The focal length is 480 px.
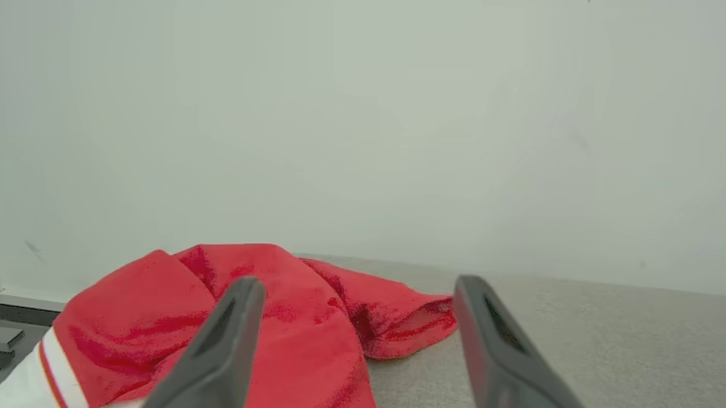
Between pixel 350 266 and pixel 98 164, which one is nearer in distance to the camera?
pixel 350 266

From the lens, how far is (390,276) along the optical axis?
0.44 m

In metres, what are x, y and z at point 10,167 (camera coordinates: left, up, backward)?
(0.586, 0.061, -0.773)

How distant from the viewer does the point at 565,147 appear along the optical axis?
2.100 feet

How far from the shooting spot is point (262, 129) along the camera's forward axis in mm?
692

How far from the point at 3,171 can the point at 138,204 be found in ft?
0.81

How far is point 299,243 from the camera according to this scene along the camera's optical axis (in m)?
0.74

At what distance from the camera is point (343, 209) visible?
714 millimetres

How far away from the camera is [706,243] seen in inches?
25.87

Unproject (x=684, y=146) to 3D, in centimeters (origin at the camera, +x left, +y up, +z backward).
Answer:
(-40.3, 7.1, -61.9)

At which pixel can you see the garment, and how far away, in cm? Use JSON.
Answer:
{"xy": [296, 368], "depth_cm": 25.4}

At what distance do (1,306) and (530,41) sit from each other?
1.01 meters

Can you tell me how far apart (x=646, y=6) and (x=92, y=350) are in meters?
0.65

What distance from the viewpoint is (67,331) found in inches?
10.63

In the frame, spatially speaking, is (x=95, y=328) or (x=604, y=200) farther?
(x=604, y=200)

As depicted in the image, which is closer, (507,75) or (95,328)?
(95,328)

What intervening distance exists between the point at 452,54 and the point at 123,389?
1.726 feet

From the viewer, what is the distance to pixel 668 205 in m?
0.65
